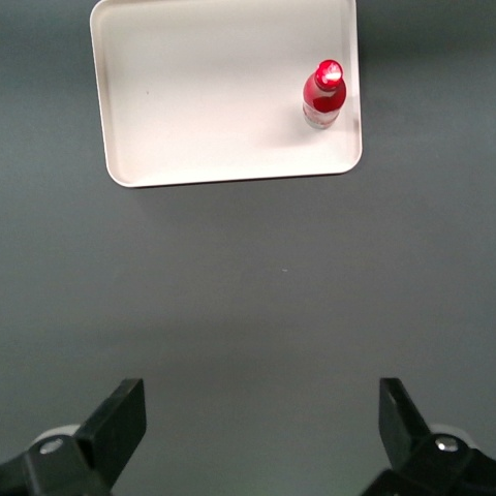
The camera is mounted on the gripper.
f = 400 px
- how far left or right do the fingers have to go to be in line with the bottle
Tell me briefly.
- Probably 5.3 cm right.
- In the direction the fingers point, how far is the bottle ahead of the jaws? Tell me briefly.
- 29.0 cm or so.
